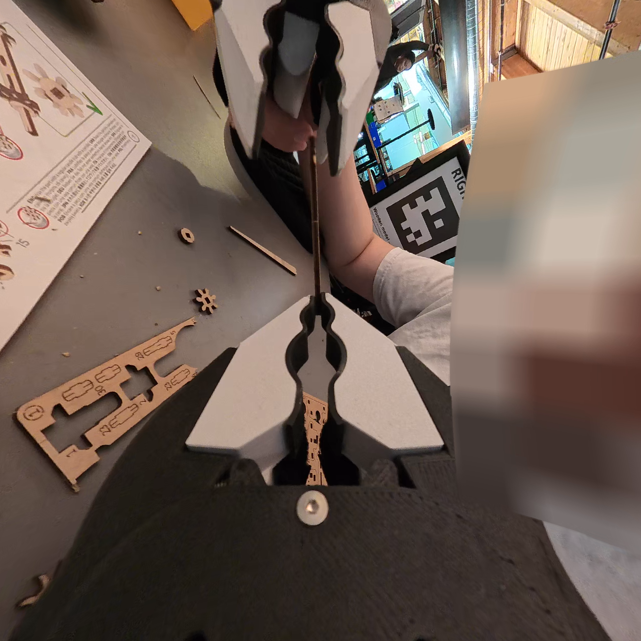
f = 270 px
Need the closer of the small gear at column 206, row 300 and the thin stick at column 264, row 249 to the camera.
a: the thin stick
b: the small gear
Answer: b
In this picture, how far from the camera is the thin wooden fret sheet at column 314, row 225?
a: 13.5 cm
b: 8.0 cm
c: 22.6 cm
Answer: a
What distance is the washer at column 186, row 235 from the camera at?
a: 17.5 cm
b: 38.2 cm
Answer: a
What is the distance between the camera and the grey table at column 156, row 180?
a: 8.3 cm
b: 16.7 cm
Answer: b
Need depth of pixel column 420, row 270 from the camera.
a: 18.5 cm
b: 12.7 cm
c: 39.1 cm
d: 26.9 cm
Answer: c
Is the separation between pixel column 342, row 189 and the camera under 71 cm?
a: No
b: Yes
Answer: b
